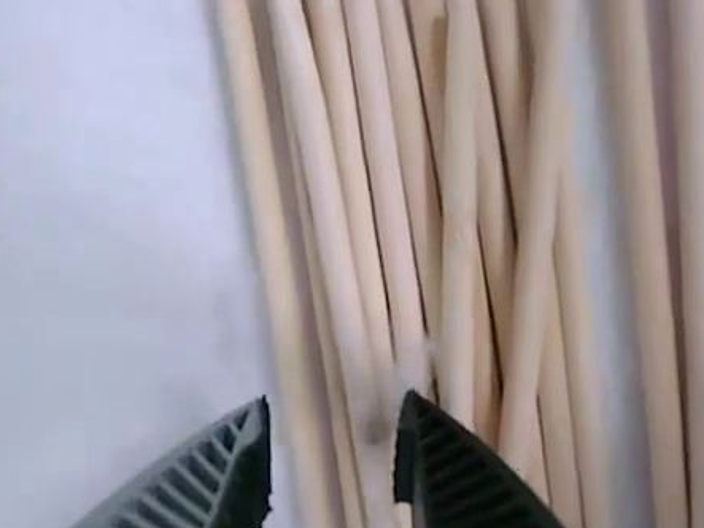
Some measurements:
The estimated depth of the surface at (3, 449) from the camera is 14.0 cm.
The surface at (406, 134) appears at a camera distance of 13.6 cm.
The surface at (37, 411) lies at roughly 14.0 cm from the camera.
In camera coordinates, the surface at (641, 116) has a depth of 13.3 cm.
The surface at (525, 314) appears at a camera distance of 13.6 cm.
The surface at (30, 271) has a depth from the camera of 13.8 cm.
